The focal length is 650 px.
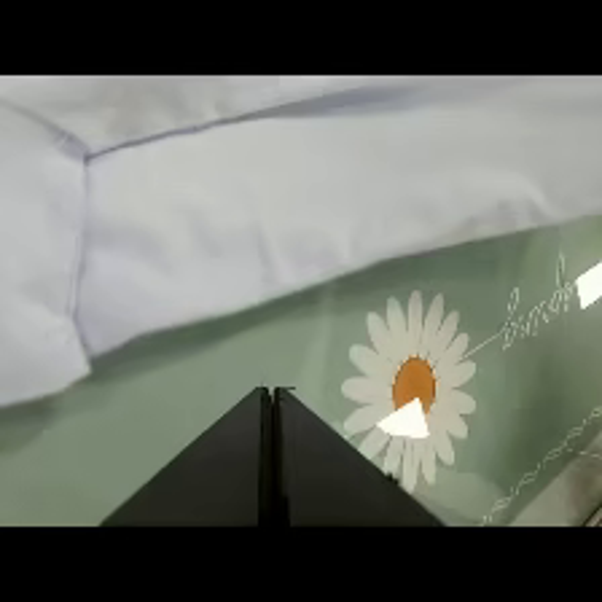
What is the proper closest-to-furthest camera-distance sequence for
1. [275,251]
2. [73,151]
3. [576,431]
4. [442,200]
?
[73,151]
[275,251]
[442,200]
[576,431]

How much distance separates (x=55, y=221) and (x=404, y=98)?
0.233m

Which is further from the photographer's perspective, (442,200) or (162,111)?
(442,200)

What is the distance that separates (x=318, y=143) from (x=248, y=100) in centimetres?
4.9

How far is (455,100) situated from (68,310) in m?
0.293

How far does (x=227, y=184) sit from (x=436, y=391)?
200 mm

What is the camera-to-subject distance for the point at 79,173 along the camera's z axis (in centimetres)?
27.6

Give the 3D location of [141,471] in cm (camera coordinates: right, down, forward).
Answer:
(-6.4, 7.4, 29.6)

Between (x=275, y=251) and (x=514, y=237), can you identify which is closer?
(x=275, y=251)

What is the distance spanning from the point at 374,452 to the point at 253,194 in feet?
0.559

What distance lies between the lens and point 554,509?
1.666 ft

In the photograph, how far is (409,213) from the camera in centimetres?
40.4

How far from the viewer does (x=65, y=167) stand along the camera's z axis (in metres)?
0.272

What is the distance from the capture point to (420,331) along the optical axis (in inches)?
16.19

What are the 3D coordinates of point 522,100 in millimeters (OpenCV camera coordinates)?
(179, -156, 477)

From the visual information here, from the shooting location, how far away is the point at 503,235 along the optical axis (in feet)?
1.528

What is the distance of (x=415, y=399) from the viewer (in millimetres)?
408

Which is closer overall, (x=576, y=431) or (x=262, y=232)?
(x=262, y=232)

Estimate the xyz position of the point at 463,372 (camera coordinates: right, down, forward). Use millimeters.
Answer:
(125, 41, 439)

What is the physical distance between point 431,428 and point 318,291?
13.0 centimetres

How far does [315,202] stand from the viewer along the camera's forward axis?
1.169ft

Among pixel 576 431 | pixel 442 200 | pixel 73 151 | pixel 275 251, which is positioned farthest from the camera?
pixel 576 431

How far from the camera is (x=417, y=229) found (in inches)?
16.08
